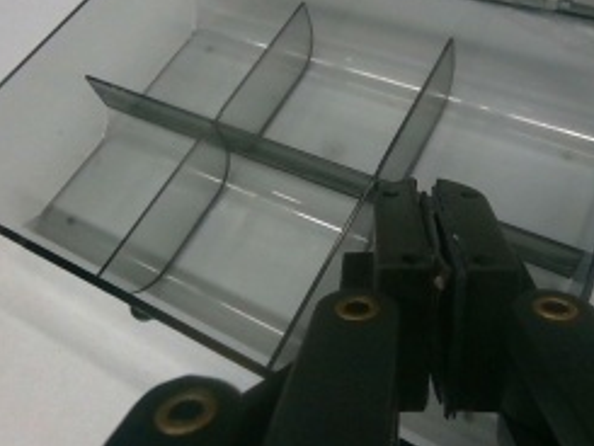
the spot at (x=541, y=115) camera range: 17.2 centimetres.
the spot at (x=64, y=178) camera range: 21.3 centimetres.
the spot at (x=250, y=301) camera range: 17.3 centimetres.
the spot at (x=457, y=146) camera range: 17.8 centimetres.
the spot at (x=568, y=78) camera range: 16.1 centimetres.
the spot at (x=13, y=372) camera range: 18.3 centimetres.
